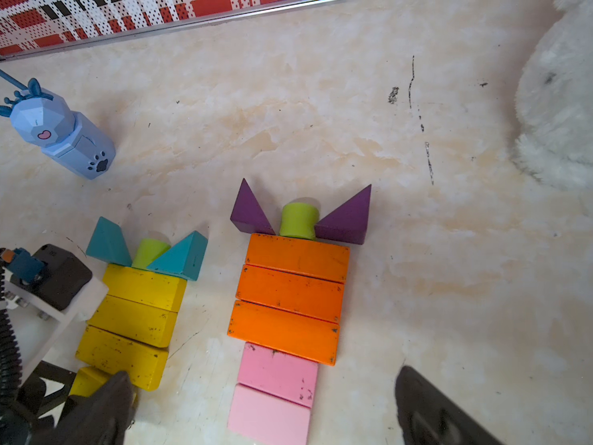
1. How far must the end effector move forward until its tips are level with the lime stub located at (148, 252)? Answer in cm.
17.5cm.
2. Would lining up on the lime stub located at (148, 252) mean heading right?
No.
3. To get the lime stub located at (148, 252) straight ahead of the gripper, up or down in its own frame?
Down.
